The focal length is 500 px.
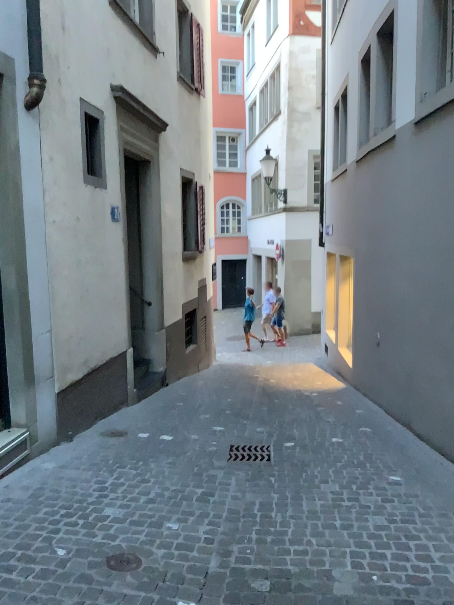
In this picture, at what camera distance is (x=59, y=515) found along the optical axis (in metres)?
2.94

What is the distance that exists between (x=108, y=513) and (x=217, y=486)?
2.60 feet

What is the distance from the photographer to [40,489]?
3.30 m

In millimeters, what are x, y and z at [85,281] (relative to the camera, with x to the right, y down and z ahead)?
(-1370, -142, 4906)

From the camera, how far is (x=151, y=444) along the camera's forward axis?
4.31 metres

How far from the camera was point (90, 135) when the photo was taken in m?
4.98

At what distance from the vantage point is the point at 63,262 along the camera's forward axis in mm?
4348

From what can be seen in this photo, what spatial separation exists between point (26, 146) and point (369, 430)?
3.86m

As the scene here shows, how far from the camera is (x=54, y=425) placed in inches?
165

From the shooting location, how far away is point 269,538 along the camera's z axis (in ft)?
9.00

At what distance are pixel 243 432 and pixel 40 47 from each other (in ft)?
12.0

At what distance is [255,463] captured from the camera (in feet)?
13.0

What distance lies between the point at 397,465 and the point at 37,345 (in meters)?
2.90

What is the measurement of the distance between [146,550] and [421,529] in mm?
1521

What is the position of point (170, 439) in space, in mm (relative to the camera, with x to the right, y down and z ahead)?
(-494, 1275, 4473)

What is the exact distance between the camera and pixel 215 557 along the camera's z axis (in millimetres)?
2547

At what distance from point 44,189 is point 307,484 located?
2968 millimetres

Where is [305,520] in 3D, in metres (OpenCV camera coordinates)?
(0.46, 1.32, 2.96)
